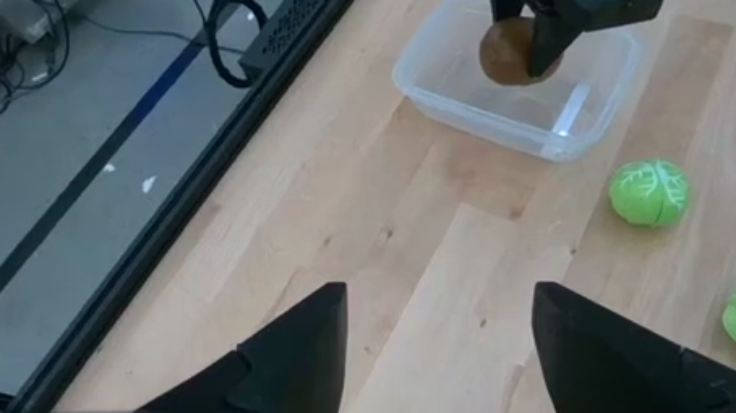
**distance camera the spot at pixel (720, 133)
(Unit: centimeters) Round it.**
39 cm

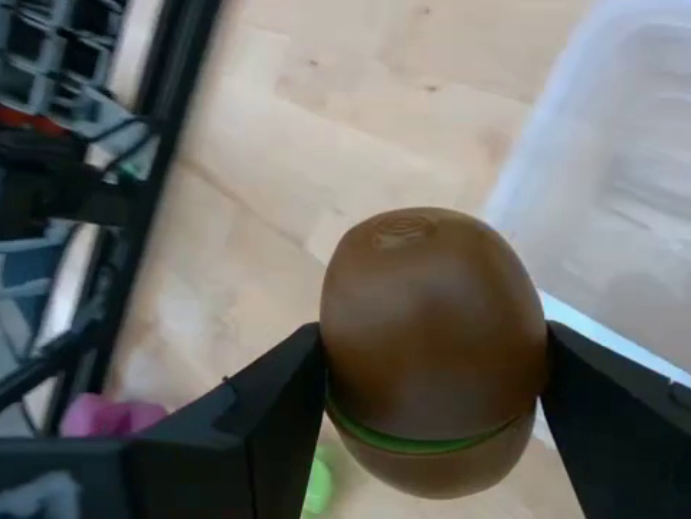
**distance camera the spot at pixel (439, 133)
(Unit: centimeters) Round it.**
27 cm

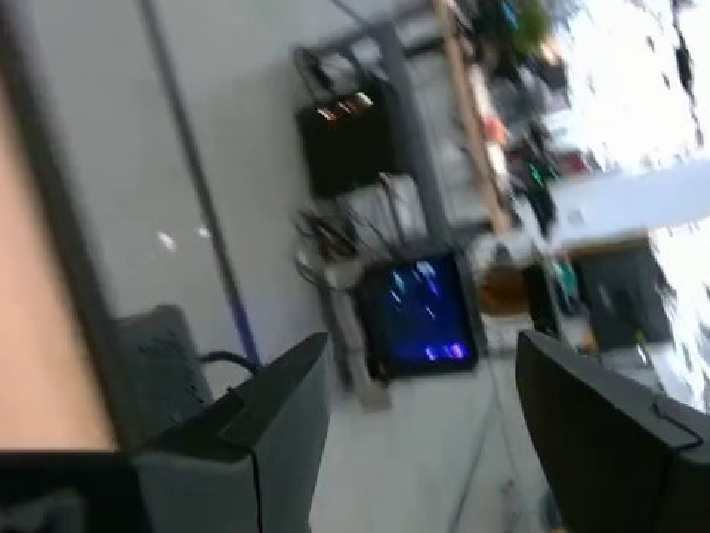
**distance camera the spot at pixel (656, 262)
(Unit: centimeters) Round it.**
232 cm

